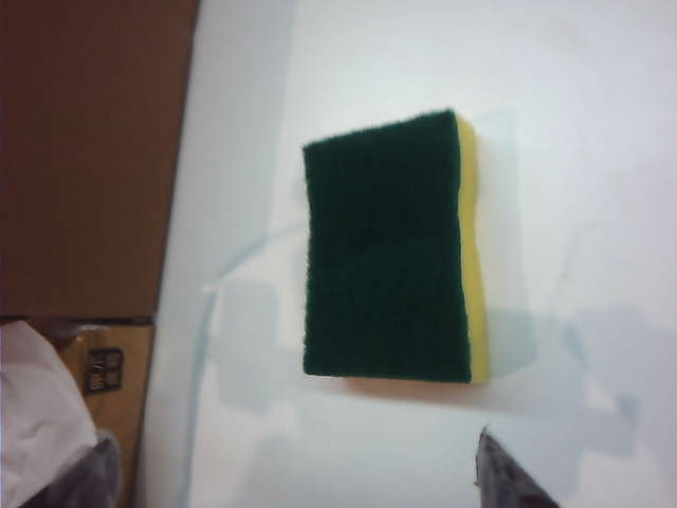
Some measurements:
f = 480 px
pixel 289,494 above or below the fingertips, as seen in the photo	below
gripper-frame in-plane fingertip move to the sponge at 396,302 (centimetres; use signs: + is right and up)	[2.7, -3.3]
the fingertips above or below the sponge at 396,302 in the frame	below
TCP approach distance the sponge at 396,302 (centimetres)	8.8
